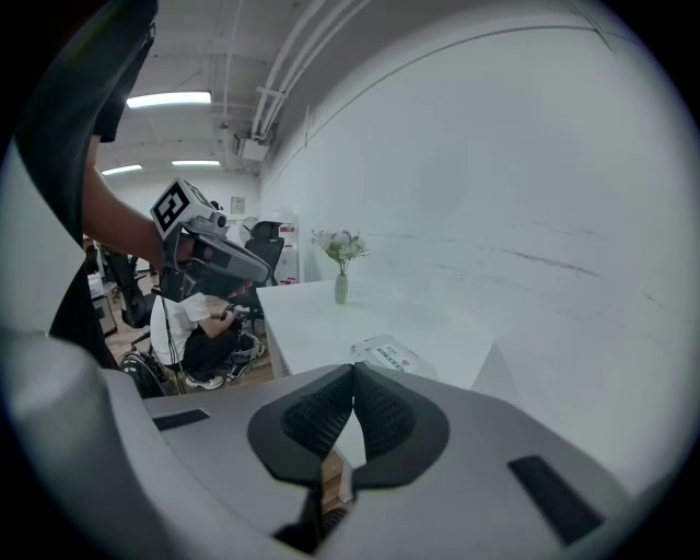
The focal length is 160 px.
The pack near [394, 356] — depth?
A) 61.7 cm
B) 36.9 cm
B
How far away from the viewer does pixel [212, 322] sit?
A) 194.9 cm
B) 49.8 cm
C) 98.5 cm
D) 25.2 cm
C
the depth at pixel [464, 190]?
A) 54.8 cm
B) 27.9 cm
C) 19.9 cm
D) 39.1 cm
A
Check whether the distance from the camera to pixel [319, 340] is below 24 cm.
A) No
B) Yes
A
